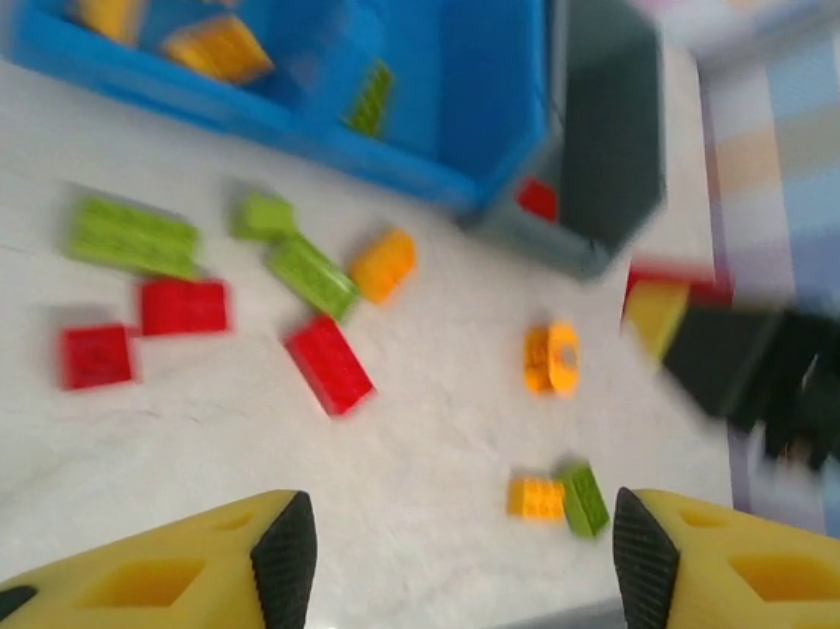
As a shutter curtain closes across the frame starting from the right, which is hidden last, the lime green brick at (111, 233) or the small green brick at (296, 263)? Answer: the lime green brick
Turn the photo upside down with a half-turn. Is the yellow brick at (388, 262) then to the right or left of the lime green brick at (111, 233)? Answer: left
